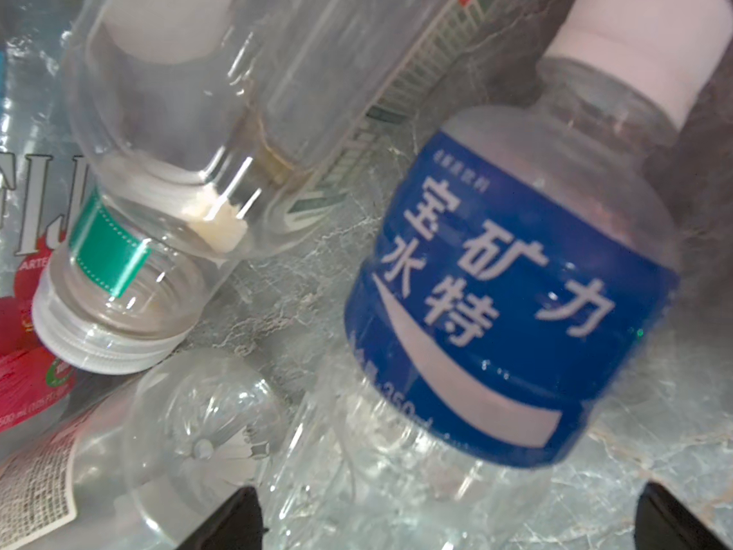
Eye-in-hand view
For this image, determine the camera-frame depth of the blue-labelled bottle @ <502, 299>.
7.3 cm

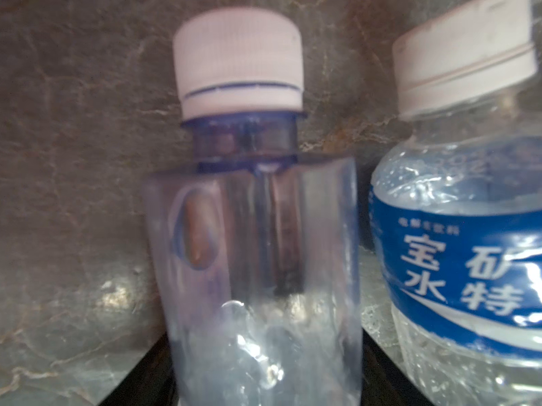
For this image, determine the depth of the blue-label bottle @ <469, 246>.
5.9 cm

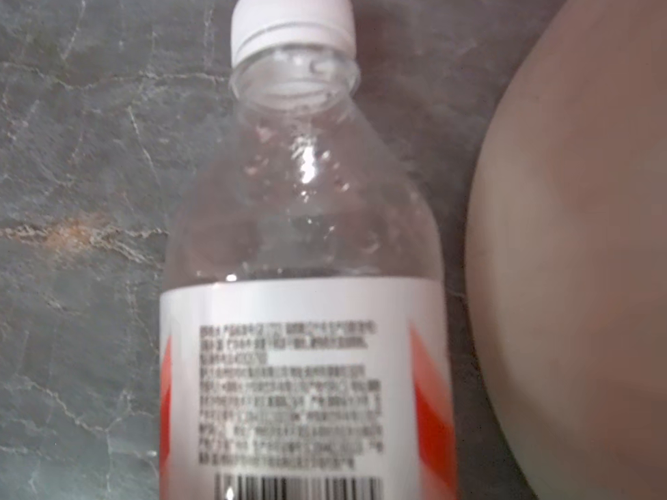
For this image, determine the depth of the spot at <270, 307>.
8.3 cm

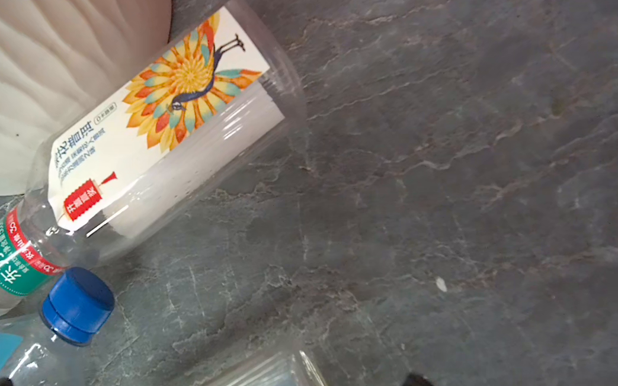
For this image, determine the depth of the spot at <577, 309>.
21.1 cm

